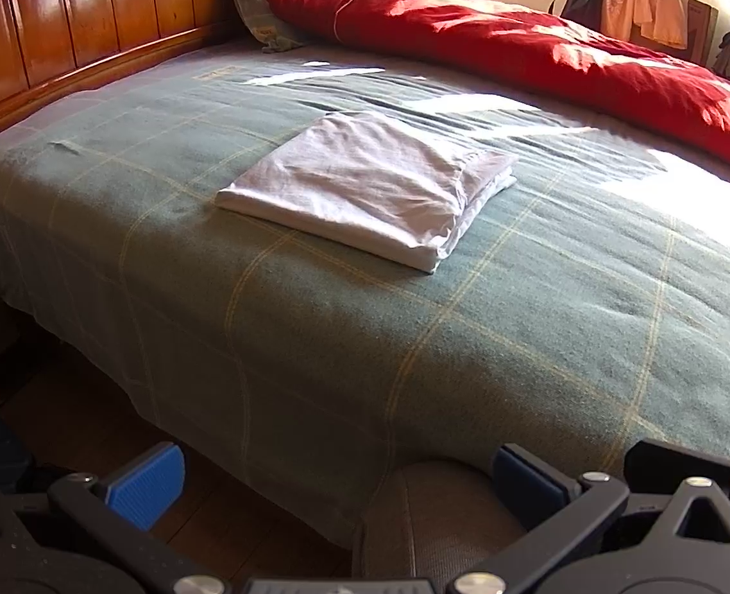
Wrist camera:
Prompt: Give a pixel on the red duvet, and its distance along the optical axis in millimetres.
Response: (x=569, y=56), 798 mm

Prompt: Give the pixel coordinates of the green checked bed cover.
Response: (x=409, y=338)

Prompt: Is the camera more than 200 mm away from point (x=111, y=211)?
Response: Yep

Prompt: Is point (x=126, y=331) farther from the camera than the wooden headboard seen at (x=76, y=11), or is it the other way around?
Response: The wooden headboard seen at (x=76, y=11)

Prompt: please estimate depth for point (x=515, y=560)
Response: 64 mm

